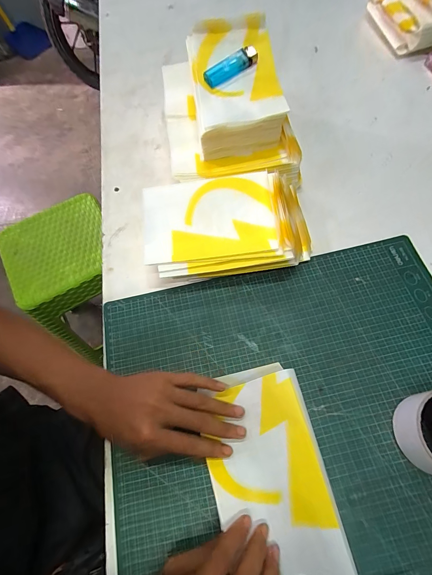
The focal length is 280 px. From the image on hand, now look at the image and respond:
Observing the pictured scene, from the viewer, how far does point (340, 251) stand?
40.7 centimetres

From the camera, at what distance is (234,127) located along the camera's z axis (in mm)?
397

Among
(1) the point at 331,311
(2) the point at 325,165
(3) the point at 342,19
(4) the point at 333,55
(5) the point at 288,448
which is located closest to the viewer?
(5) the point at 288,448

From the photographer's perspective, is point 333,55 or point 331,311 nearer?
point 331,311

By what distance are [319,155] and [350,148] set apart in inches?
2.43

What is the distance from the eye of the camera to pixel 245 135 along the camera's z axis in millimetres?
414

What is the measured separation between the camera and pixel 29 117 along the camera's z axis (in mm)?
1976

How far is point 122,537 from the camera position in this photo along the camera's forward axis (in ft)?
0.860

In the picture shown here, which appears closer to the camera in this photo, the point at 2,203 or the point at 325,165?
the point at 325,165

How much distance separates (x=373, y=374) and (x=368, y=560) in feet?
0.598

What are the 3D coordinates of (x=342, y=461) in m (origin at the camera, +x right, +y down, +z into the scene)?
(0.136, 0.188, 0.280)

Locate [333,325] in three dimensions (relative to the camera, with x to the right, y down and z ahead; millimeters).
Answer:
(154, 51, 355)

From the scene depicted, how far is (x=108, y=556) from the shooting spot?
25.6cm

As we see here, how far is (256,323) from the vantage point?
36.3 centimetres

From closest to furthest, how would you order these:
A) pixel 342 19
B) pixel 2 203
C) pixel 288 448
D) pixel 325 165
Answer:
1. pixel 288 448
2. pixel 325 165
3. pixel 342 19
4. pixel 2 203

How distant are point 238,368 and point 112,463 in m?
0.181

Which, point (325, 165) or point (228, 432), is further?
point (325, 165)

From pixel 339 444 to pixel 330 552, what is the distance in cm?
10.1

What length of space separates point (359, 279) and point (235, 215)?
0.631 ft

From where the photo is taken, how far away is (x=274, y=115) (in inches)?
15.21

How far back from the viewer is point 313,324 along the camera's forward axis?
357 mm

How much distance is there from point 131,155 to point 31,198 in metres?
1.329

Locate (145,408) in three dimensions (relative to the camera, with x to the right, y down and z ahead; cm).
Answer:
(-6.7, 11.6, 25.5)
